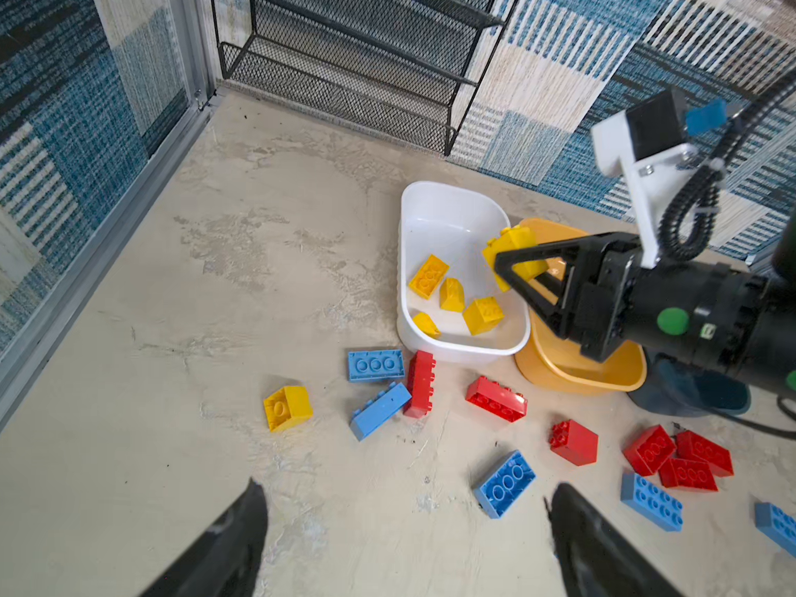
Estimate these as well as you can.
[INFO] the small yellow lego at column 433, row 270 lateral side relative to the gripper: right
[INFO] the yellow-orange container at column 540, row 367 lateral side relative to the gripper: right
[INFO] the yellow brick at column 450, row 296 lateral side relative to the gripper: right
[INFO] the yellow brick at column 450, row 296 forward distance from tips along the tool axis: 35 cm
[INFO] end effector advance needed to reach the small yellow lego at column 433, row 270: 38 cm
